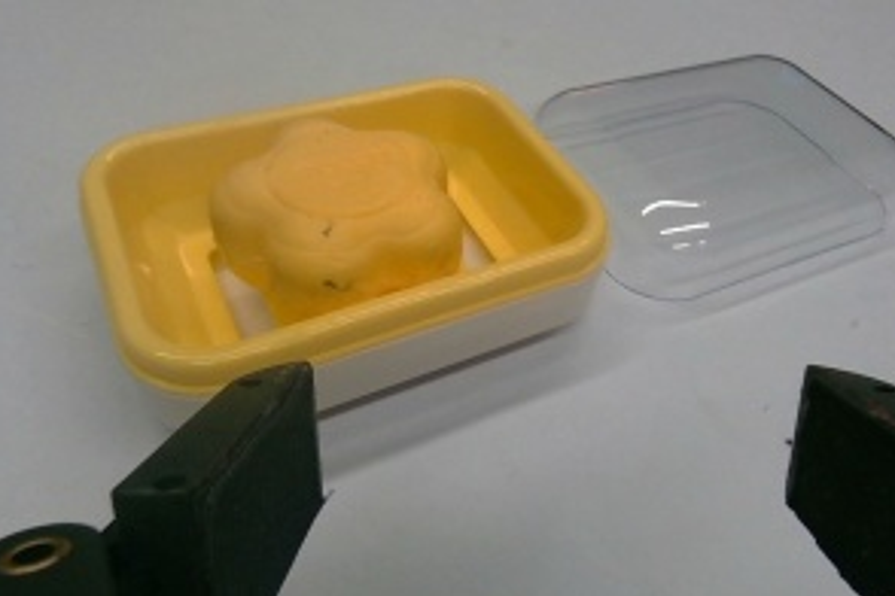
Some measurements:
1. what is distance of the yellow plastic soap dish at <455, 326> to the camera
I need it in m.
~0.17m
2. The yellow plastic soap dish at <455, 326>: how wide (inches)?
~5in
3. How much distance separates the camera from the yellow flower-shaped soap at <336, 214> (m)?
~0.16m
